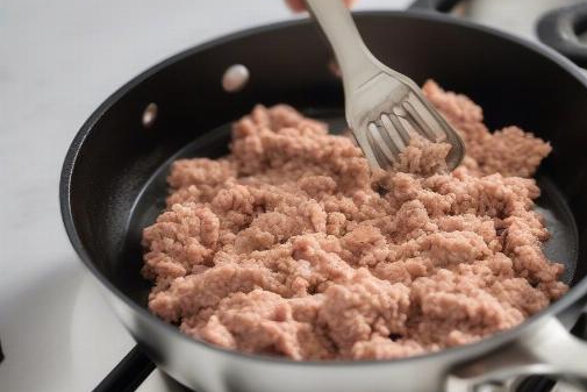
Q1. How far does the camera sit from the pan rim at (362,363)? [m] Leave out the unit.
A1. 0.607

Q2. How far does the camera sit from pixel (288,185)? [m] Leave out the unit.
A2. 0.755

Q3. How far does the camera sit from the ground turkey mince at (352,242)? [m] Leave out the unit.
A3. 0.713

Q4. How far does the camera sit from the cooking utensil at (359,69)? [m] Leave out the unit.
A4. 0.768

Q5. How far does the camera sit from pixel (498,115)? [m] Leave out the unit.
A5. 0.820

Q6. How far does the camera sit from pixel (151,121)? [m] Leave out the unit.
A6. 0.796

